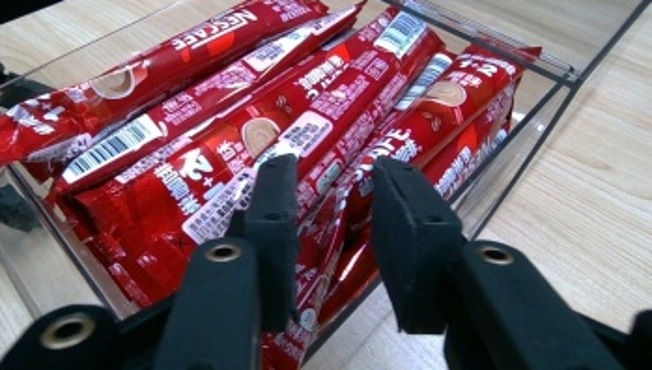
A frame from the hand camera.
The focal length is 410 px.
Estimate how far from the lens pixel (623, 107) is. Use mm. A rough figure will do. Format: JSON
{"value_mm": 299}
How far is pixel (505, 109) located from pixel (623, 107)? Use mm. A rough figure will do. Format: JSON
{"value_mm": 205}
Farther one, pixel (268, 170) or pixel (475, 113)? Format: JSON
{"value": "pixel (475, 113)"}
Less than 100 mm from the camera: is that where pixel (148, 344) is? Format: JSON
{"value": true}
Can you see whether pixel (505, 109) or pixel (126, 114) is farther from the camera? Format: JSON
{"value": "pixel (505, 109)"}
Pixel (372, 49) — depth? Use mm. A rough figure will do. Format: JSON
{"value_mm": 150}
